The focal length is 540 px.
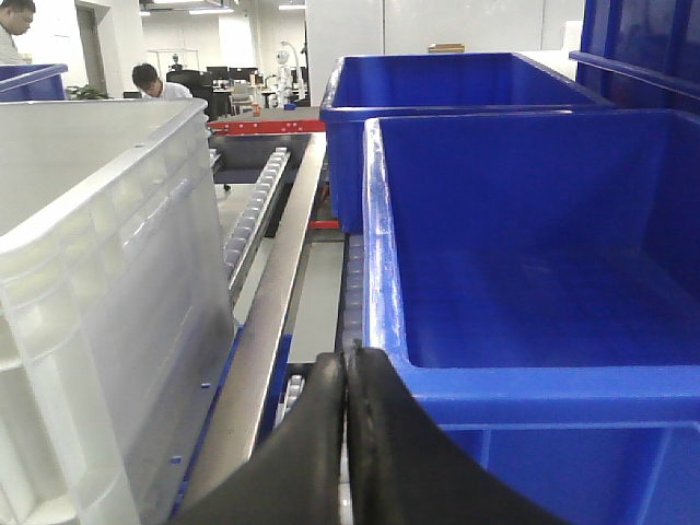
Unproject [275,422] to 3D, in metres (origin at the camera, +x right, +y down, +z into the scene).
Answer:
(-0.059, 0.140, 0.425)

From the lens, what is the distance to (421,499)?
63 mm

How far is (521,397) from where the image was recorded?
0.618ft

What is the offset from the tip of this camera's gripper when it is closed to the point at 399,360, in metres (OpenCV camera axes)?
(0.018, 0.013, 0.080)

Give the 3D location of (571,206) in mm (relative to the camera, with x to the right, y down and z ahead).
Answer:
(257, -44, 629)

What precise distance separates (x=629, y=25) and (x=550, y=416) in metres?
0.810

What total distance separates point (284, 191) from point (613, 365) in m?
0.720

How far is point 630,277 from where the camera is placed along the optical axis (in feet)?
1.960

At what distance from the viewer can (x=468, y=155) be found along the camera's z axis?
608 millimetres

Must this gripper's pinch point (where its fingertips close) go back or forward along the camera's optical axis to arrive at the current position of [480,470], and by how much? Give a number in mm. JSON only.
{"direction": "back", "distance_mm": 49}

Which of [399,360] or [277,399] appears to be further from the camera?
[277,399]

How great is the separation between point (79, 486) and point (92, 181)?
14.4 centimetres

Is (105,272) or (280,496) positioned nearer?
(280,496)

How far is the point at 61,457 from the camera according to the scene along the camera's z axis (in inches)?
9.28

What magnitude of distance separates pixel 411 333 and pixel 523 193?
0.236 metres

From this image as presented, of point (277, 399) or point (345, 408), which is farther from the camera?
point (277, 399)

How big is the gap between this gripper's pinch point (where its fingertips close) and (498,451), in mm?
106

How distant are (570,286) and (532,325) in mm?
101

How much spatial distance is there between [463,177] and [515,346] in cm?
21.8

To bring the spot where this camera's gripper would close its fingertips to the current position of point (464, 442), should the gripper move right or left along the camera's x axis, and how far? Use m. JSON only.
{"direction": "right", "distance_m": 0.041}

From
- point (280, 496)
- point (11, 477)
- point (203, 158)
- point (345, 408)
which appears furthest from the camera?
point (203, 158)

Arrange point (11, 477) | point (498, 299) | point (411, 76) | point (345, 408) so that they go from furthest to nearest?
point (411, 76) > point (498, 299) > point (11, 477) > point (345, 408)

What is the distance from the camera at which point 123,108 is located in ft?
1.454

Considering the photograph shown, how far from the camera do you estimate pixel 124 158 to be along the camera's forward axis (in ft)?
0.993

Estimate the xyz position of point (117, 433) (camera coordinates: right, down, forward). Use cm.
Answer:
(-12.4, 10.1, 29.0)

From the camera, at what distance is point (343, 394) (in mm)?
95

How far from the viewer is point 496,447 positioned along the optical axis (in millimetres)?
198
